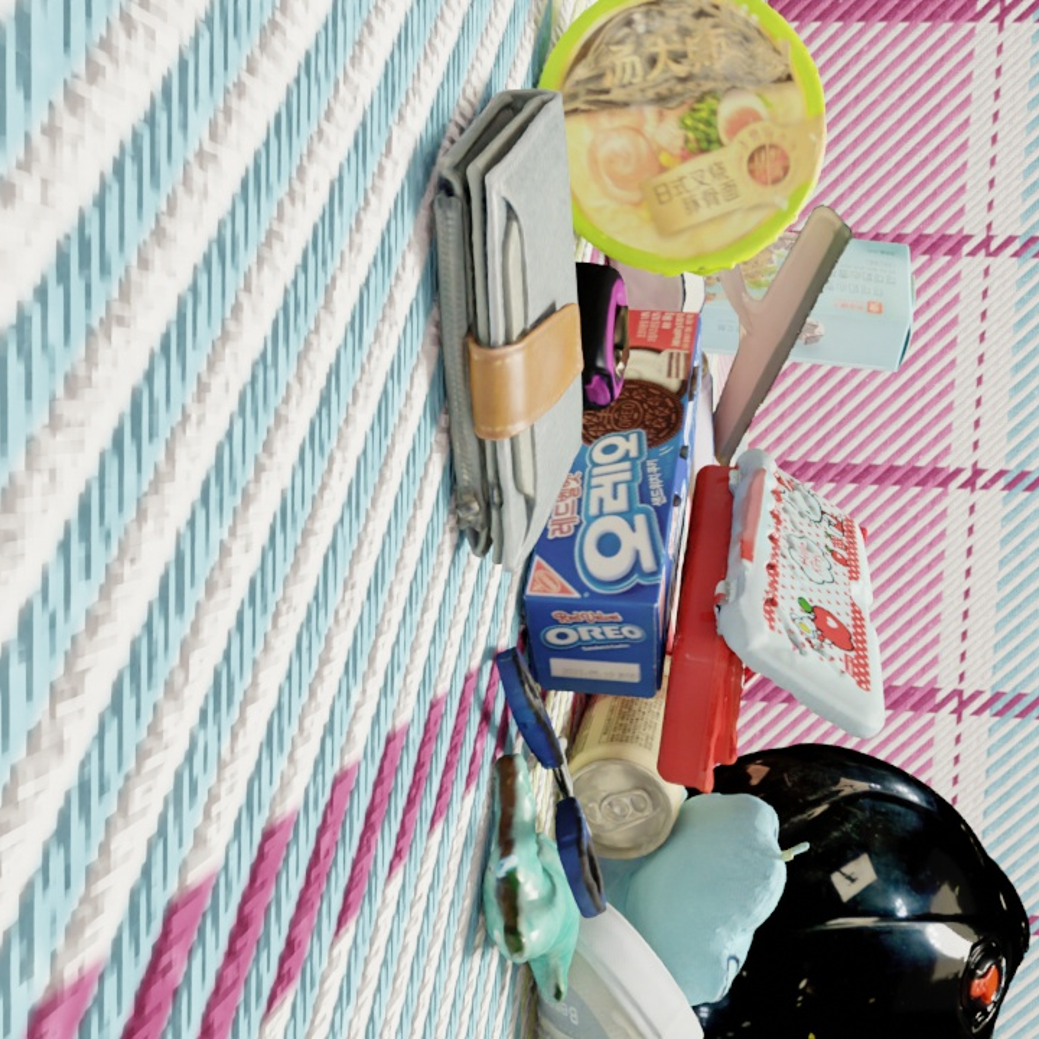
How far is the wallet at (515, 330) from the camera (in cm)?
42.5
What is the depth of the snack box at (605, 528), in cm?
59.9
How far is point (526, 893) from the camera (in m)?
0.484
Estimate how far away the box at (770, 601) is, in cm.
60.9
